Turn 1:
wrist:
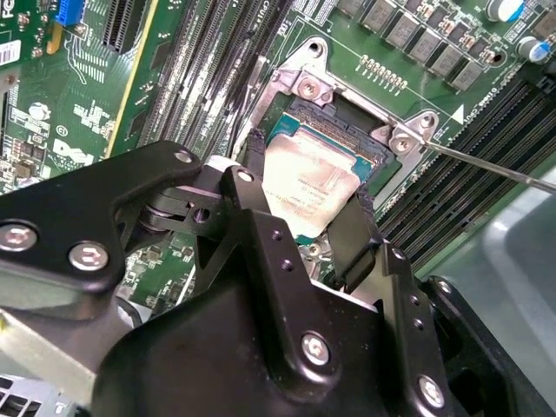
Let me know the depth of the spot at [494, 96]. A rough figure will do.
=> 14 cm
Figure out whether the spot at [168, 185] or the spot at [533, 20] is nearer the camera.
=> the spot at [168, 185]
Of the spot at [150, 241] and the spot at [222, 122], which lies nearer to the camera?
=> the spot at [150, 241]
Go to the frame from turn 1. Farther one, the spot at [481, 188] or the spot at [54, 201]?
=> the spot at [481, 188]
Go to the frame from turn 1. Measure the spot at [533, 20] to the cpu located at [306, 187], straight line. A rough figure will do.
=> 10 cm
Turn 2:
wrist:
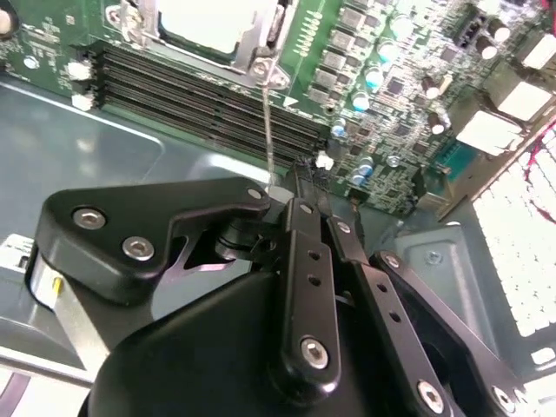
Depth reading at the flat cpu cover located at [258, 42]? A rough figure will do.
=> 17 cm
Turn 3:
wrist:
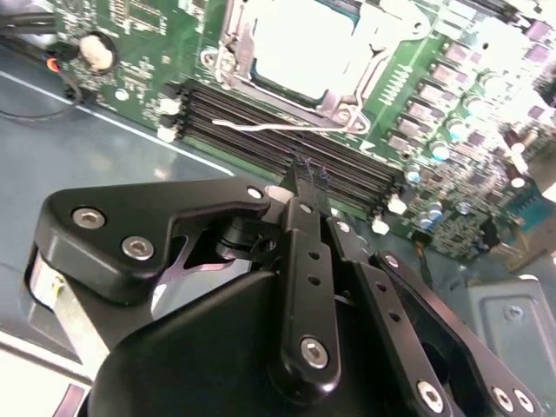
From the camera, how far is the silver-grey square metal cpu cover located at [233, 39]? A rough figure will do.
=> 18 cm
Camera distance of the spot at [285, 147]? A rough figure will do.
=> 22 cm
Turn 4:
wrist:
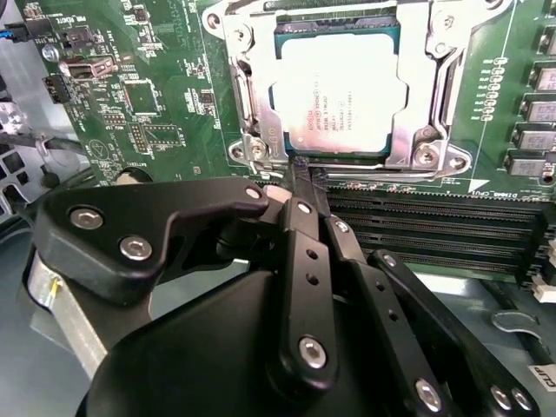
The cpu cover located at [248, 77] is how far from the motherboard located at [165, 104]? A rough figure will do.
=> 5 cm
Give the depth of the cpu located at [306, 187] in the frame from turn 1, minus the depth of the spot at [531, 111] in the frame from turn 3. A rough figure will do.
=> -2 cm
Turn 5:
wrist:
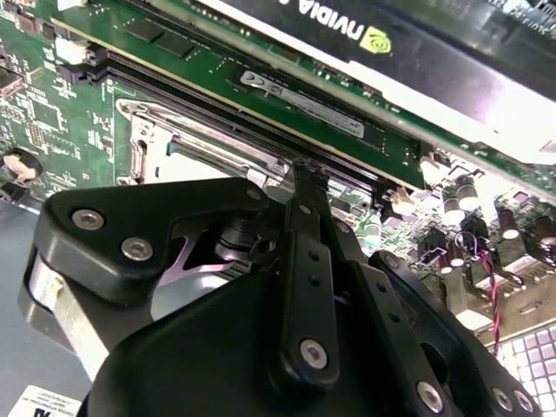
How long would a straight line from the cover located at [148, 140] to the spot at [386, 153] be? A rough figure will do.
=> 11 cm
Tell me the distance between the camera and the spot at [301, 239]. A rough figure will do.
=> 9 cm
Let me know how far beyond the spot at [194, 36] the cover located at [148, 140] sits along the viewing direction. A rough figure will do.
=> 4 cm
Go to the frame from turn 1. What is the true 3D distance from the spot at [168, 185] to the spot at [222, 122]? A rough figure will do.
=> 6 cm
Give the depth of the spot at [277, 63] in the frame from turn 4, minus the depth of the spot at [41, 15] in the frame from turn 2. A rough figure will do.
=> -6 cm
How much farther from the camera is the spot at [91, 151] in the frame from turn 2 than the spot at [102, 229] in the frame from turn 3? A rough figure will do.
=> 13 cm
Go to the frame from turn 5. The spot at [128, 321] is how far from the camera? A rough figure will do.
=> 7 cm
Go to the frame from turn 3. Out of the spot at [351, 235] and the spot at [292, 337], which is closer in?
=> the spot at [292, 337]
